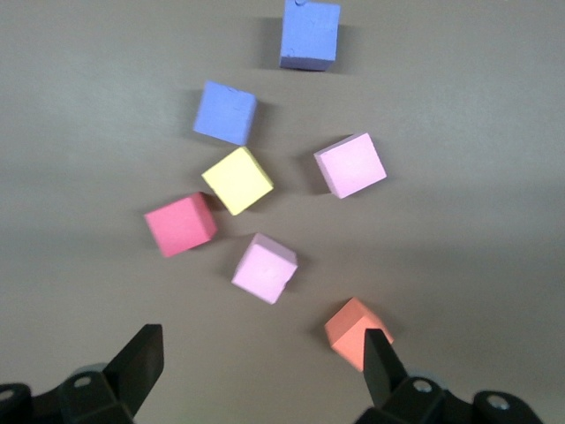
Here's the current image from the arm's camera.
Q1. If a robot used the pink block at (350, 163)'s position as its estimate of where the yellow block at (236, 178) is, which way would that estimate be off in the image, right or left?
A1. right

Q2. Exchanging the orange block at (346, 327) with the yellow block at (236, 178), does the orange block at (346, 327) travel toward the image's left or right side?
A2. left

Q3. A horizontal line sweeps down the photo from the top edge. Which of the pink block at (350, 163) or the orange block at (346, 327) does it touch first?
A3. the pink block

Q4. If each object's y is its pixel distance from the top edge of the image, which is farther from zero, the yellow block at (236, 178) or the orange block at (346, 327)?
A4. the orange block

